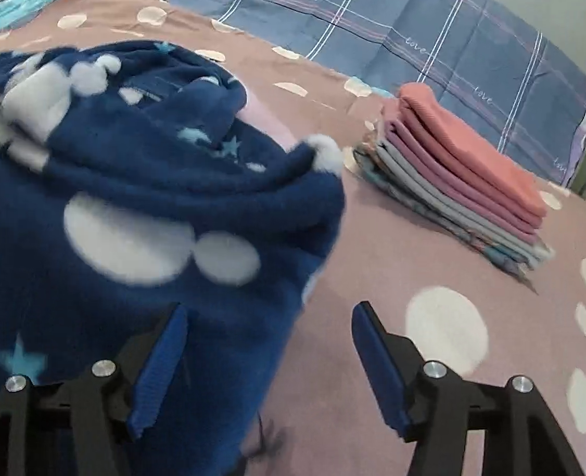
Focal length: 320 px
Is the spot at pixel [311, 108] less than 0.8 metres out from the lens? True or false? true
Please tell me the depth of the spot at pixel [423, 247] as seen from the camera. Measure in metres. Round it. about 0.26 metres
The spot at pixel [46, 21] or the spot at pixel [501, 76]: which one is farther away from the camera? the spot at pixel [501, 76]
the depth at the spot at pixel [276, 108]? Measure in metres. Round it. about 0.36 metres
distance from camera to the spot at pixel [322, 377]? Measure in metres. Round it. about 0.18 metres
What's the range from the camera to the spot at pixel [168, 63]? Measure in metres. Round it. about 0.32 metres
